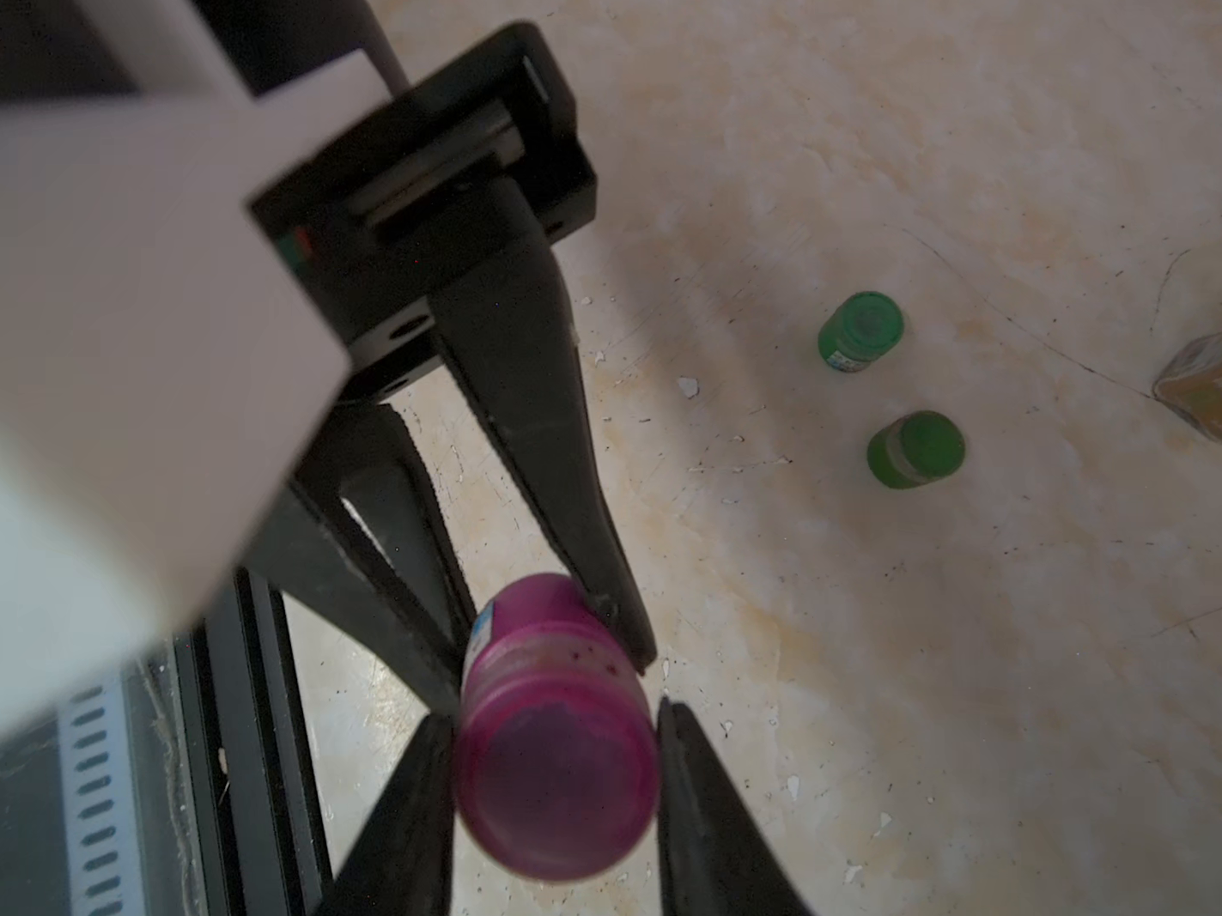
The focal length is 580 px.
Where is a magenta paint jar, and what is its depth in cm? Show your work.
Pixel: (559, 749)
Edge pixels: (460, 727), (652, 727)
Apparent span = 652 − 460 = 192 px
Actual span ≈ 2.9 cm
Depth = focal length × actual span / apparent span = 580 × 2.9 / 192 = 8.8 cm
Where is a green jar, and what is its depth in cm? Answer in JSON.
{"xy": [920, 448], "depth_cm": 28.8}
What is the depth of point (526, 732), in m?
0.086
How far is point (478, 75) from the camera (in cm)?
8.6
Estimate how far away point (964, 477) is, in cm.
31.8
